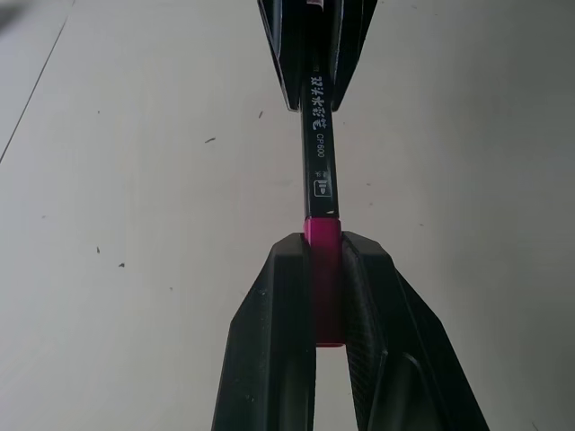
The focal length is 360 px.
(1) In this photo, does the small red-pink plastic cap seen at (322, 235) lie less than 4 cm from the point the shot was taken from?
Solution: nope
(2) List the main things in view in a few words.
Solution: Pen-like object, black gripper fingers, pale surface
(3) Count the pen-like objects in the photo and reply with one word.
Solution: One
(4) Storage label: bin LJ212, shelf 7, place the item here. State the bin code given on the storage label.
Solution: LJ212
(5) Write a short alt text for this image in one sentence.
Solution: A slim black pen-like object with a red-pink end is seen between black gripper fingers above a pale, specked surface.
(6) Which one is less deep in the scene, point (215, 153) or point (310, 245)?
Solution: point (310, 245)
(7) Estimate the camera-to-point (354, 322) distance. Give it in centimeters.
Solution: approx. 7.6 cm
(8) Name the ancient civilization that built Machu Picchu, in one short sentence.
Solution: The Inca built Machu Picchu.
